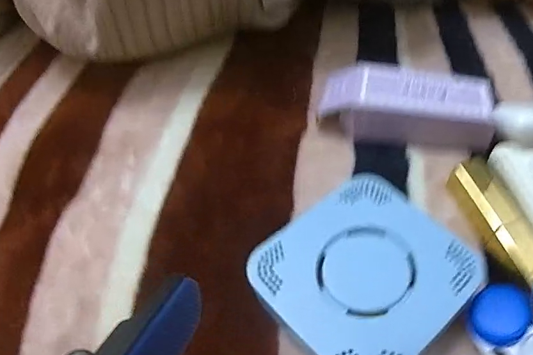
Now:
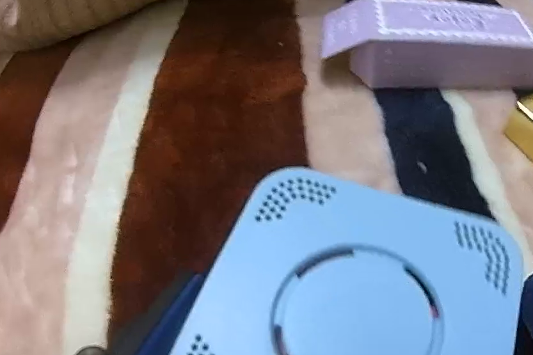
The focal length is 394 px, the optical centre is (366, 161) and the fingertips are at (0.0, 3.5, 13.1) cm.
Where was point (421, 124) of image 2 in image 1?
[381, 171]
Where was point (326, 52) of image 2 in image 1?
[321, 108]
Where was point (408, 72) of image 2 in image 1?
[380, 131]
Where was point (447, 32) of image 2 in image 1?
[412, 104]
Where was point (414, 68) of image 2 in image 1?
[384, 128]
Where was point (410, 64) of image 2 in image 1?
[381, 125]
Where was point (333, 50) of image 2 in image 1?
[325, 108]
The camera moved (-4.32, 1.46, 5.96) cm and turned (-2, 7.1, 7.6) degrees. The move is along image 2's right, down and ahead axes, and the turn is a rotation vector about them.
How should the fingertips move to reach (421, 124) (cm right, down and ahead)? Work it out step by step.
Match in image 1: (381, 171)
Lens distortion: small
Corrected for the turn = (381, 171) rotated by (2, -7.1, -7.6) degrees = (333, 158)
Parallax in x = 333 − 421 = -88 px
Pixels from centre = 333 − 366 = -33 px
Depth = (focal length × move right − pixels from centre × move ahead) / parallax = (394 × (-4.32) − (-33) × 5.96) / (-88) = (-1702.08 − (-196.68)) / (-88) = -1505.4 / (-88) = 17.1 cm
Right of the camera = (x − centre x) × depth / focal length = (421 − 366) × 17.1 / 394 = 2.4 cm
Down from the camera = (y − centre y) × depth / focal length = (124 − 161) × 17.1 / 394 = -1.6 cm
From the fingertips = (right, down, depth) − fingertips = (2.4, -1.6, 17.1) − (0.0, 3.5, 13.1) = (2.4, -5.1, 4.0) cm
Would closing now pinch that exact spot? no
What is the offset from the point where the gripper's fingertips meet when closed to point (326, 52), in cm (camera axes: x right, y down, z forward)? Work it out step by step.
Match in image 1: (321, 108)
Lens distortion: small
Corrected for the turn = (321, 108) rotated by (2, -7.1, -7.6) degrees = (263, 102)
Parallax in x = 263 − 326 = -63 px
Pixels from centre = 263 − 366 = -103 px
Depth = (focal length × move right − pixels from centre × move ahead) / parallax = (394 × (-4.32) − (-103) × 5.96) / (-63) = (-1702.08 − (-613.88)) / (-63) = -1088.2 / (-63) = 17.3 cm
Right of the camera = (x − centre x) × depth / focal length = (326 − 366) × 17.3 / 394 = -1.8 cm
Down from the camera = (y − centre y) × depth / focal length = (52 − 161) × 17.3 / 394 = -4.8 cm
From the fingertips = (right, down, depth) − fingertips = (-1.8, -4.8, 17.3) − (0.0, 3.5, 13.1) = (-1.8, -8.3, 4.2) cm
Would closing now pinch that exact spot? no
